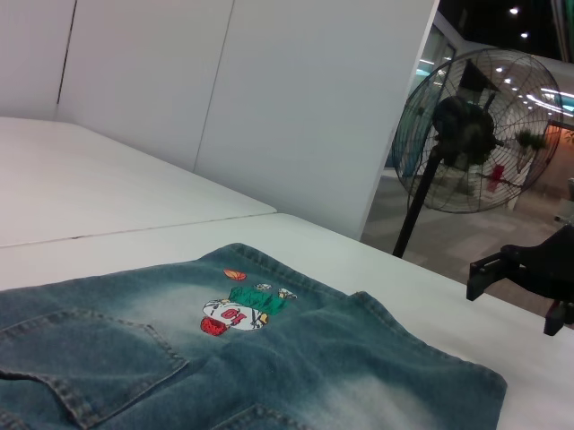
Prompt: The surface at (497, 399) further away than the surface at (505, 323)? Write 1 for yes and 0 for no.
Response: 0

Prompt: Please compare the surface at (267, 342) and the surface at (46, 71) and say which is nearer to the camera.
Response: The surface at (267, 342).

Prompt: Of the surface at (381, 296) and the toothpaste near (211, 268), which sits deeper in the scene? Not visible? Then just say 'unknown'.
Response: unknown

Prompt: How far from the camera would you say the white wall panel near (305, 99) is? (Unit: centimeters)
Not visible? Then just say 'unknown'.
Response: 101.9 centimeters.

